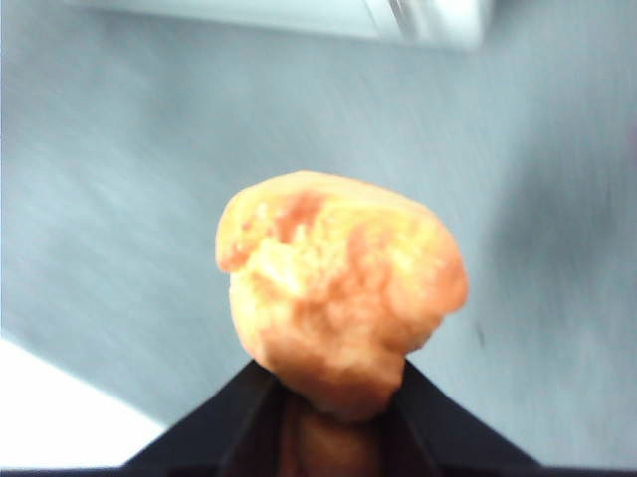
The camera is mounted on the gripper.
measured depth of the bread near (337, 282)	3.1 inches
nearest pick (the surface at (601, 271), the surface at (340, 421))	the surface at (340, 421)
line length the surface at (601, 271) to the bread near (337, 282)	9.1 inches
